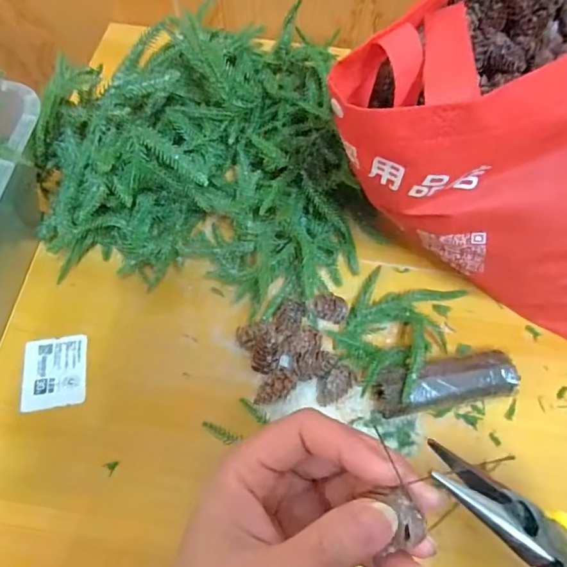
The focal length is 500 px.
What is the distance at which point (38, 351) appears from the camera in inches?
16.14

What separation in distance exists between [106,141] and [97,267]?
0.121 m

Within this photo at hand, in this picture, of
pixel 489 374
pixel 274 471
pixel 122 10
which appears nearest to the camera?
pixel 274 471

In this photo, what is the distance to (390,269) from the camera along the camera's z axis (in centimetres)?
44.9

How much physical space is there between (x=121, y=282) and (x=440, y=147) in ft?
0.966

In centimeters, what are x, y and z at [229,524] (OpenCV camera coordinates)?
(-2.0, 9.0, 18.6)

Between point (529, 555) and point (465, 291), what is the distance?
0.956 feet

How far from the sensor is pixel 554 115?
0.911 feet

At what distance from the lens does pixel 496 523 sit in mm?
166

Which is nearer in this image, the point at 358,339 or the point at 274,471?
the point at 274,471

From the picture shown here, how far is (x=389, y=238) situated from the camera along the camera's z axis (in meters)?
0.467

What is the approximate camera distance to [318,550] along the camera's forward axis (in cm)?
16.6

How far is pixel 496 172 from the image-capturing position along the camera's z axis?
32.2cm

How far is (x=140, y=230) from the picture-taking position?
416 mm

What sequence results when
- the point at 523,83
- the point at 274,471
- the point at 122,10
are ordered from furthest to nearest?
the point at 122,10 → the point at 523,83 → the point at 274,471

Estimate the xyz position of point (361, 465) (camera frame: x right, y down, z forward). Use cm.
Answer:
(2.8, 6.5, 17.8)

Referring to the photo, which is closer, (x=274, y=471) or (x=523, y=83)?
(x=274, y=471)

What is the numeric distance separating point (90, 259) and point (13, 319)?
3.19 inches

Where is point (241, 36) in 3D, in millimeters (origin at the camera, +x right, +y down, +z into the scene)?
(-38, -225, 454)

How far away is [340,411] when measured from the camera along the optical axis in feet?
1.277

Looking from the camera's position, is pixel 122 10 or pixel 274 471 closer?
pixel 274 471

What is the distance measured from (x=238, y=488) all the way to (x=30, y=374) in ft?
0.919

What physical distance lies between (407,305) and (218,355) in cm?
16.4
